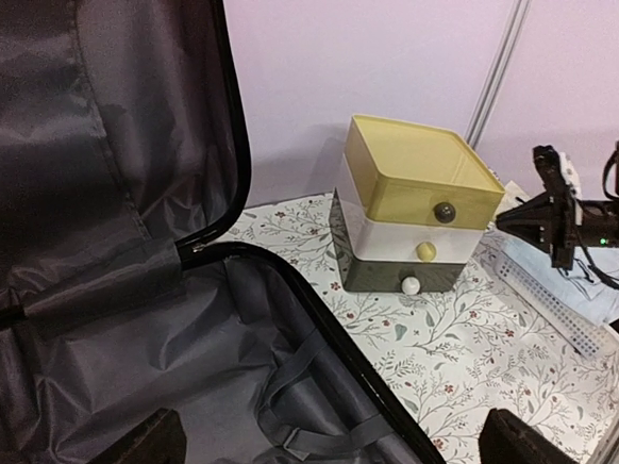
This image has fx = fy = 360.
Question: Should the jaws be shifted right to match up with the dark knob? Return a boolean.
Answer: true

